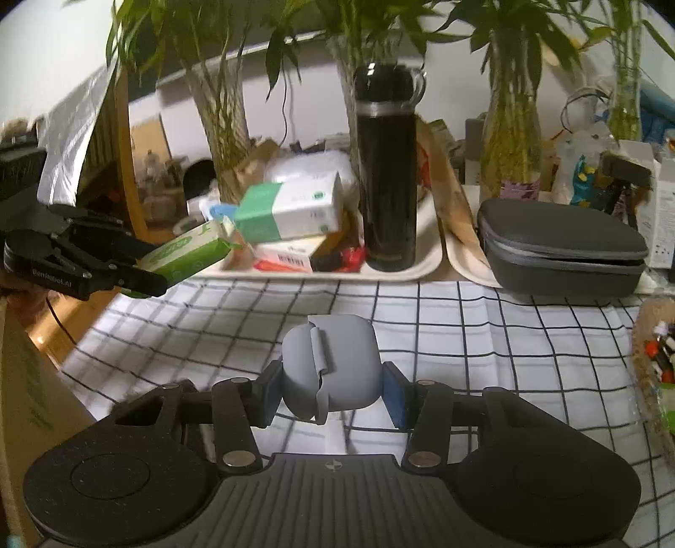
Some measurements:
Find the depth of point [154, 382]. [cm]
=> I'd say 28.5 cm.
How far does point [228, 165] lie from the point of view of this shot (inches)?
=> I'd say 19.9 in.
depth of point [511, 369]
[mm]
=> Roughly 244 mm from the viewpoint.
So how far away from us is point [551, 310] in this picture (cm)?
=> I'd estimate 28.9 cm.
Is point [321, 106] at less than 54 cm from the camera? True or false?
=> false
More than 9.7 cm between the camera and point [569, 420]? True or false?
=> true
